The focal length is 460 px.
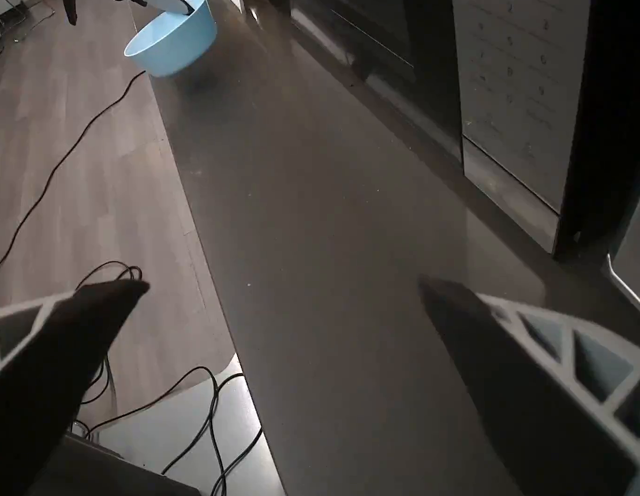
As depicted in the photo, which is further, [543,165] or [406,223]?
[406,223]

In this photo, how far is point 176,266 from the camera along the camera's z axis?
1518mm

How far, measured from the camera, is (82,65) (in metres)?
2.72

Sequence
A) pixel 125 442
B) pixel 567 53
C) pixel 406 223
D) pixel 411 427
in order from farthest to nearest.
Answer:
pixel 125 442, pixel 406 223, pixel 411 427, pixel 567 53

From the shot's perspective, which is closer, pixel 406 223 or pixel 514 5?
pixel 514 5

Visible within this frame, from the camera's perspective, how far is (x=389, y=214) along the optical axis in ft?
1.14

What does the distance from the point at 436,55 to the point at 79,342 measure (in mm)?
259

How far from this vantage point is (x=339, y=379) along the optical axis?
0.29 m

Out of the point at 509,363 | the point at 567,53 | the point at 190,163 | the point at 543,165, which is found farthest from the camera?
the point at 190,163

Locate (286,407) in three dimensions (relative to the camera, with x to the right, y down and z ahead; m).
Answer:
(-0.020, 0.099, 0.290)

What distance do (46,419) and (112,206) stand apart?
1.90m

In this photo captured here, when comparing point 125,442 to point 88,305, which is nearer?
point 88,305

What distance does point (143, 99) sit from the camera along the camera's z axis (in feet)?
7.29

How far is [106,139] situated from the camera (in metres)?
2.10

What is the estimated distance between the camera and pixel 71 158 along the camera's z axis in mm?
2090

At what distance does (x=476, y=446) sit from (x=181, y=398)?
41.52 inches

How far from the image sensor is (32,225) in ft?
6.13

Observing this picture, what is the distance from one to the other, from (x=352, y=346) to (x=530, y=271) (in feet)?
0.40

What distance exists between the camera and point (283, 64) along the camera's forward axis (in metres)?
0.51

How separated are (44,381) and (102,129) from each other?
241.6cm

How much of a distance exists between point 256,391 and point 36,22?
15.884 feet

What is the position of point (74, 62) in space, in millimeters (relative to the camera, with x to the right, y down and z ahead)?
(-1694, -1250, 2798)

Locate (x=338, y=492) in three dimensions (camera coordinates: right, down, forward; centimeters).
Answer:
(1.1, 13.3, 25.6)
